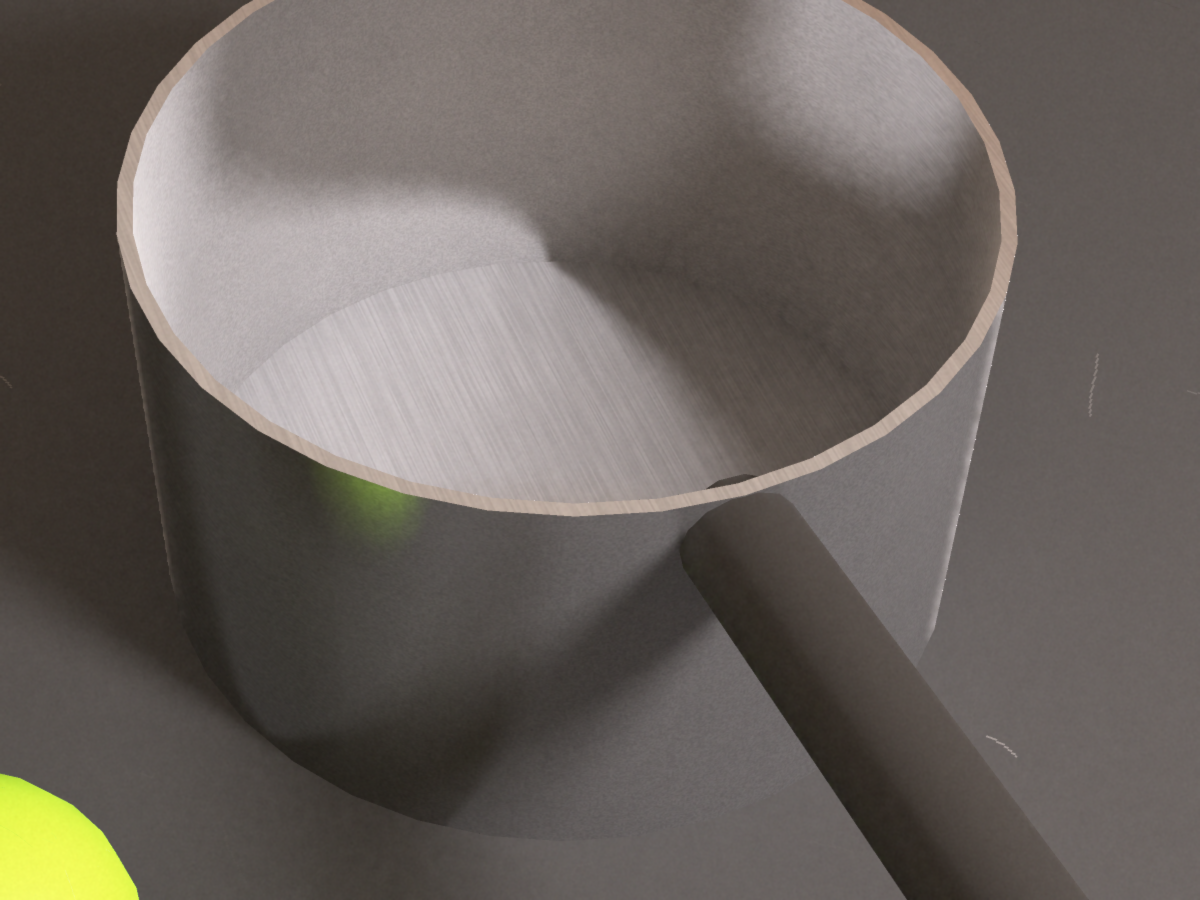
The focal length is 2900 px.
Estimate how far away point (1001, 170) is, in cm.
55.7
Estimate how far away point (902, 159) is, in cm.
60.0
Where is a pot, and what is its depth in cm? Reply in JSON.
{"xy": [580, 351], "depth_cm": 65.0}
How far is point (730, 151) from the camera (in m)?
0.637
